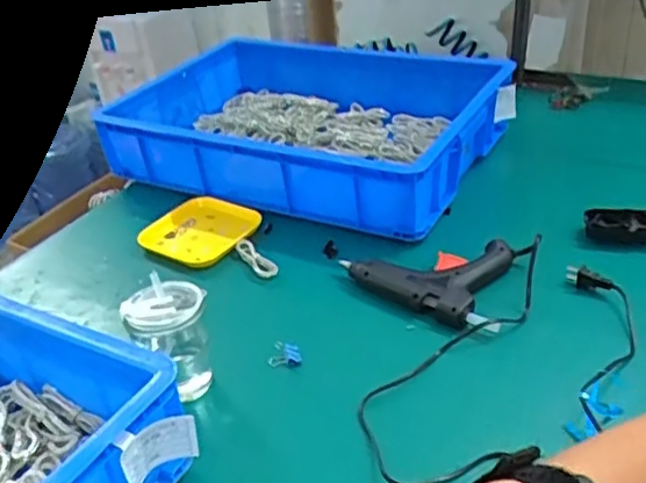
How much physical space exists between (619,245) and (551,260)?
8.0cm

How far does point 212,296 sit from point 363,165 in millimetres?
238

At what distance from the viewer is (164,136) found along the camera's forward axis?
3.199 ft

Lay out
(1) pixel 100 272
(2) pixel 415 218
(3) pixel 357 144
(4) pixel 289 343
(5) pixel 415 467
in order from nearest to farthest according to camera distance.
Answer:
(5) pixel 415 467 < (4) pixel 289 343 < (2) pixel 415 218 < (1) pixel 100 272 < (3) pixel 357 144

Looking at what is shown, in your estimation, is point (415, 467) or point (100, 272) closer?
point (415, 467)

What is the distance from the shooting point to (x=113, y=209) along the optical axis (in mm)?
1033

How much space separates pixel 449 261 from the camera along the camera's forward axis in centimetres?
75.4

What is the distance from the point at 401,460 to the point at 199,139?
0.53 m

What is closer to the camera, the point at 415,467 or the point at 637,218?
the point at 415,467

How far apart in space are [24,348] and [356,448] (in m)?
0.34

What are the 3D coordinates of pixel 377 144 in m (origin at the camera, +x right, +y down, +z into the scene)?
(0.076, -0.137, 0.969)

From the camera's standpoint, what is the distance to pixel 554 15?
33.77 inches

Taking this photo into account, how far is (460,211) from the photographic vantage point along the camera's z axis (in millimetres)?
951

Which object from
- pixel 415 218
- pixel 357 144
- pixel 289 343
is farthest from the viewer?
pixel 357 144

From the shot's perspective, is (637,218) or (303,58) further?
(303,58)

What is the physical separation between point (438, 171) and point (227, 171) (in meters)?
0.30

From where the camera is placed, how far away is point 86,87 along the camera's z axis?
2063 millimetres

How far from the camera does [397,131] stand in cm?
98.7

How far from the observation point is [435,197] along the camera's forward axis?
823mm

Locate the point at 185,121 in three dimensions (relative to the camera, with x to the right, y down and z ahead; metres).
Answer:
(-0.232, -0.203, 1.154)

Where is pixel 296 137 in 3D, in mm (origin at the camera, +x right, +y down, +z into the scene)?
(-40, -158, 1040)

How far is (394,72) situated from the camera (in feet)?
3.34

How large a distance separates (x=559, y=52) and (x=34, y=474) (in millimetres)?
770
